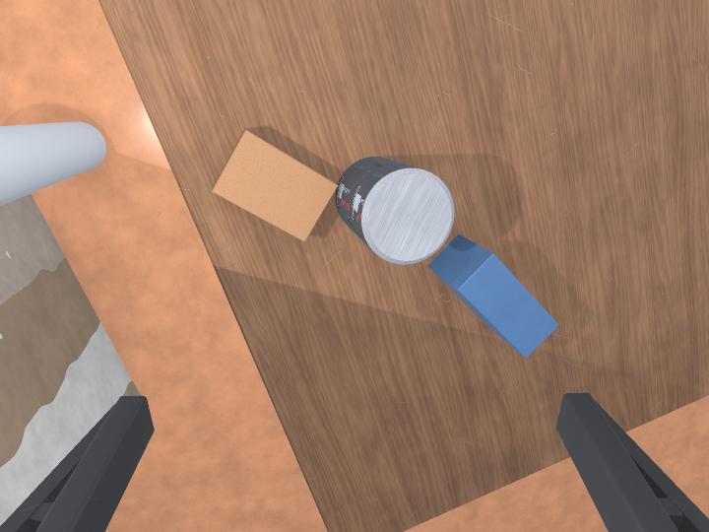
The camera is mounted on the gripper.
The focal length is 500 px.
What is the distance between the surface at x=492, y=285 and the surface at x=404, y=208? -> Around 13cm.
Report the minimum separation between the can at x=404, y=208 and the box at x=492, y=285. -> Around 6cm.
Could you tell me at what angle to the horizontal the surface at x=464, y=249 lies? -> Around 90°.
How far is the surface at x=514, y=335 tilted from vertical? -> Around 90°.
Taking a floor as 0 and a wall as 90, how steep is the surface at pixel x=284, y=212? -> Around 0°.
